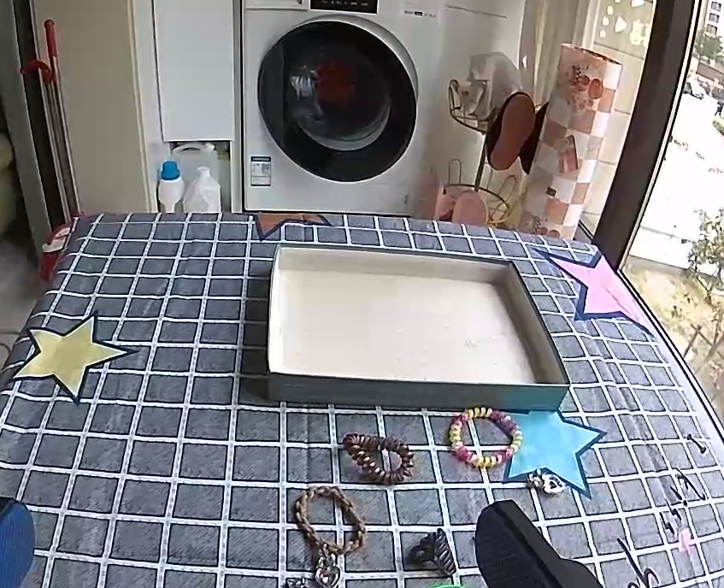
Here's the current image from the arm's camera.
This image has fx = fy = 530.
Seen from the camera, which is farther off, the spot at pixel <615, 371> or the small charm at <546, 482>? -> spot at pixel <615, 371>
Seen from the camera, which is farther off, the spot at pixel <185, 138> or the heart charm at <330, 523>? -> spot at pixel <185, 138>
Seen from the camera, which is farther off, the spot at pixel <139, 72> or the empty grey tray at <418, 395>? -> spot at pixel <139, 72>
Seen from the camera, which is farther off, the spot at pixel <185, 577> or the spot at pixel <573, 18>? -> spot at pixel <573, 18>
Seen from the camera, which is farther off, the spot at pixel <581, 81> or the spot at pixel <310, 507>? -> spot at pixel <581, 81>
